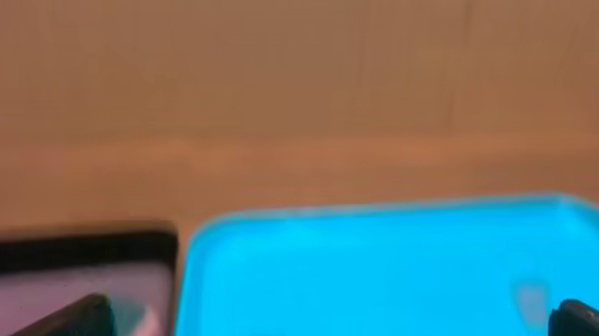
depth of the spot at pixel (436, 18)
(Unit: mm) approximately 575 mm
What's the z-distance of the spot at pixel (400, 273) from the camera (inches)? approximately 15.0 in
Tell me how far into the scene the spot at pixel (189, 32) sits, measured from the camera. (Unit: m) approximately 0.551 m
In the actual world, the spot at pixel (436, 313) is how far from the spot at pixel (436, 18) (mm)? approximately 397 mm
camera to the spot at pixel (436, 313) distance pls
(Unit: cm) approximately 33.9 cm
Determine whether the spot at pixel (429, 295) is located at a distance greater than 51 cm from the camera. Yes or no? no
